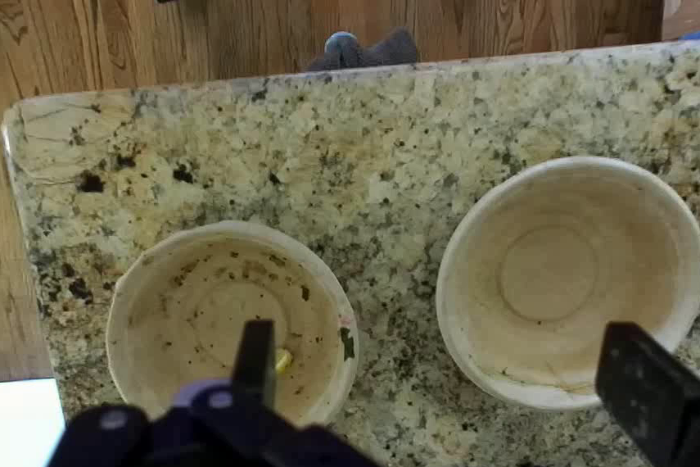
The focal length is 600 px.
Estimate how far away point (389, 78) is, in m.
0.49
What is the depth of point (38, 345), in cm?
170.2
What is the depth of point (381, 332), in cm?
54.9
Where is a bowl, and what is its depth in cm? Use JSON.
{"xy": [576, 255], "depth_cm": 51.8}
